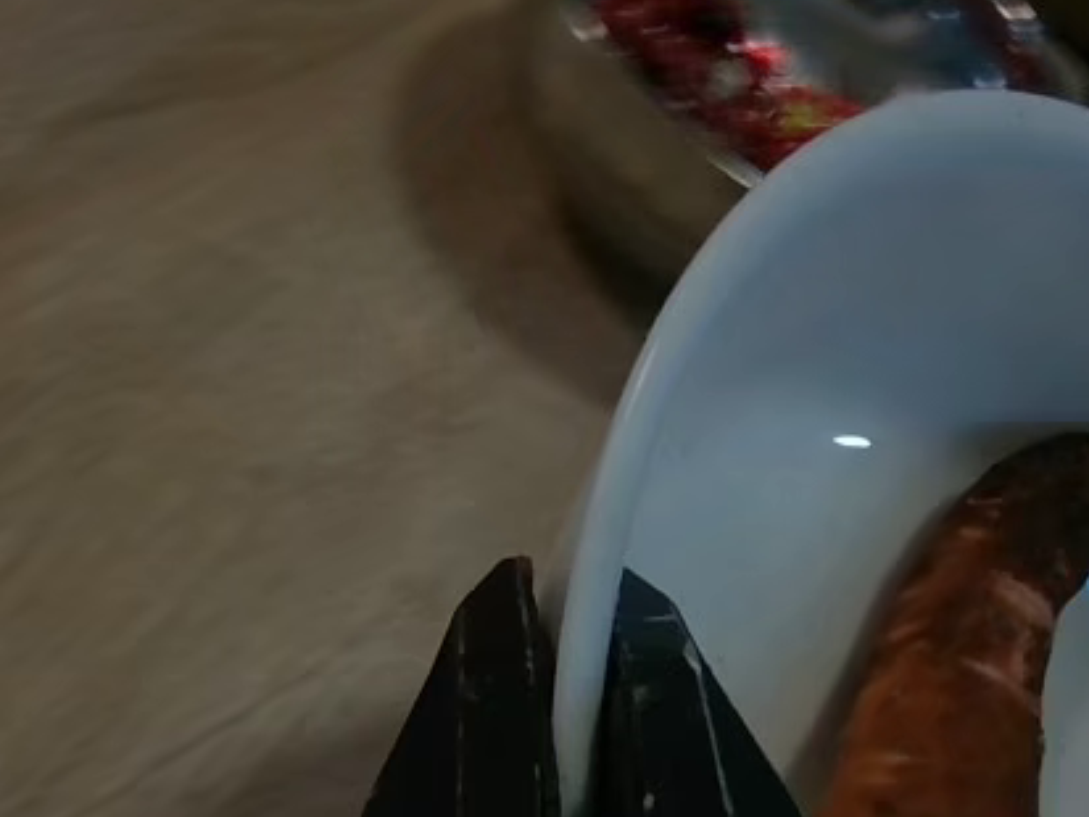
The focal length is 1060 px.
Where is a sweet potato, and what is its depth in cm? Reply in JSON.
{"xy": [929, 813], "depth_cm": 11.3}
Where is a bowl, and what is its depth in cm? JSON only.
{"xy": [969, 272], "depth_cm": 12.7}
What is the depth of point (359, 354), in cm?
23.8
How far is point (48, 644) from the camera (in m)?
0.18
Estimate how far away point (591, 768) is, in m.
0.08
